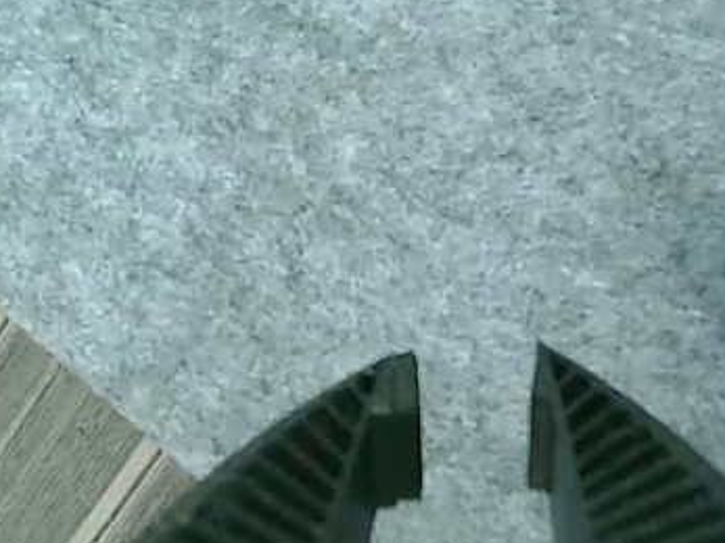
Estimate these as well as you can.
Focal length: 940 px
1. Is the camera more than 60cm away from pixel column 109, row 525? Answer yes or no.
Yes.
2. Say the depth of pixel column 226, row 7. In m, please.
0.20m.
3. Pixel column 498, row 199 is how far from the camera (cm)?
18cm.
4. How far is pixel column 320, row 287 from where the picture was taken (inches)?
8in.
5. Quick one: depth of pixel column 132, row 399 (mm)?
226mm.
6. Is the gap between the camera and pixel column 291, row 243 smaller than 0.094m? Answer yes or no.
No.
